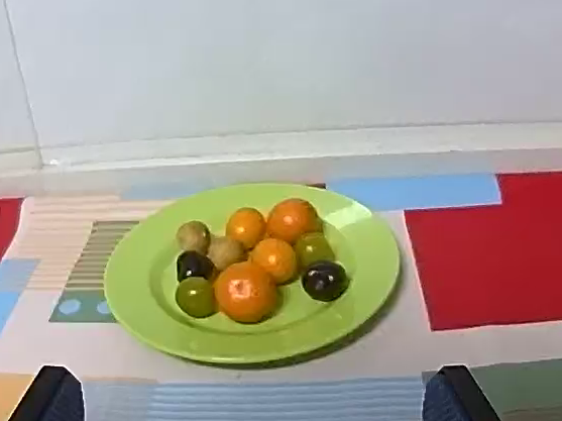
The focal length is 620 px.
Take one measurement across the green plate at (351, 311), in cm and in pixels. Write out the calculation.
Physical size ≈ 22.1 cm
Edges: (103, 275), (401, 275)
Size in pixels = 401 - 103 = 298 px
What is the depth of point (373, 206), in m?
0.537
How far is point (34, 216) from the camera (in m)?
0.572
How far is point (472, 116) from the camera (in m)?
0.538
